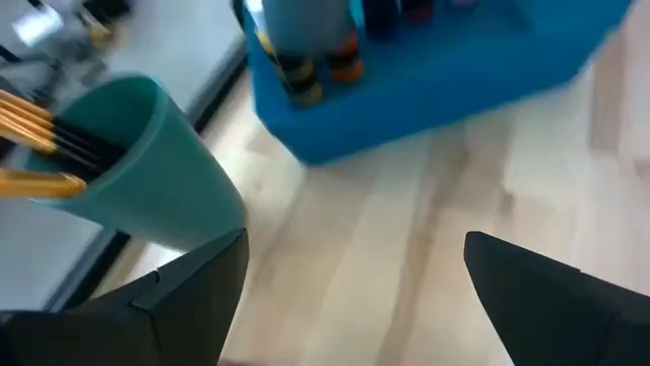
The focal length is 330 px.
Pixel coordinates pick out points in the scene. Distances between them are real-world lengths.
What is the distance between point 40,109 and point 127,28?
109.21 inches

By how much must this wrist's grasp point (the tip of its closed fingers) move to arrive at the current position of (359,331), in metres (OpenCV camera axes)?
(0.009, 0.071, 0.093)

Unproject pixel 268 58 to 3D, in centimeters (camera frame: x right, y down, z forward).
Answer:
(-5.1, -11.0, 28.3)

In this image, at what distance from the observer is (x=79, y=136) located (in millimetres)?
193

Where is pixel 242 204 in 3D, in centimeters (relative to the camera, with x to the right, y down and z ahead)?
(-6.8, 1.5, 26.2)

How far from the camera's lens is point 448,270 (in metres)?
0.207

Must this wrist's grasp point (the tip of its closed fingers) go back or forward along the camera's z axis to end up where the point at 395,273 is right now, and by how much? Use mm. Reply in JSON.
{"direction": "forward", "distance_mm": 105}

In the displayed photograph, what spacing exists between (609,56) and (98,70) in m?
2.676

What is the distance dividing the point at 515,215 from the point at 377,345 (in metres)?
0.121

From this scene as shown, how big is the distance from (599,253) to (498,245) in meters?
0.150

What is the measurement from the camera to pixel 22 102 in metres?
0.175

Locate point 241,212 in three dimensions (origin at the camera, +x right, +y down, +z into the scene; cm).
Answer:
(-6.7, 2.1, 25.5)

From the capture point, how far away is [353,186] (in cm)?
25.6

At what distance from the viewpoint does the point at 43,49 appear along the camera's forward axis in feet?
7.670

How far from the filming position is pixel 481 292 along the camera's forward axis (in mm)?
97

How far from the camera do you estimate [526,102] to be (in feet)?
0.831

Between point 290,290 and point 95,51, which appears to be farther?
point 95,51

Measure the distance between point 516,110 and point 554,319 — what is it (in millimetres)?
223

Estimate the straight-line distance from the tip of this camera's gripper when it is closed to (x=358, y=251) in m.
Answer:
0.122

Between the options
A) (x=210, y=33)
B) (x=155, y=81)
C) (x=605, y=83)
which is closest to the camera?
(x=155, y=81)

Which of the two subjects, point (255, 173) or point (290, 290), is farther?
point (255, 173)

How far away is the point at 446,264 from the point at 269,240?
5.02 inches

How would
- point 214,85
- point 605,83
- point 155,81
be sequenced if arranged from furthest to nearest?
point 214,85
point 605,83
point 155,81

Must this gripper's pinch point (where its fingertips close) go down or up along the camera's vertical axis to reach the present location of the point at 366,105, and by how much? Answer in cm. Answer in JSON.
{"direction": "up", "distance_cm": 7.3}

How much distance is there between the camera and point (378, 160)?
26.2cm

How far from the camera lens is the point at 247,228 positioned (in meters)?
0.262

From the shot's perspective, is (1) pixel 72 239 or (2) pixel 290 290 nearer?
(2) pixel 290 290
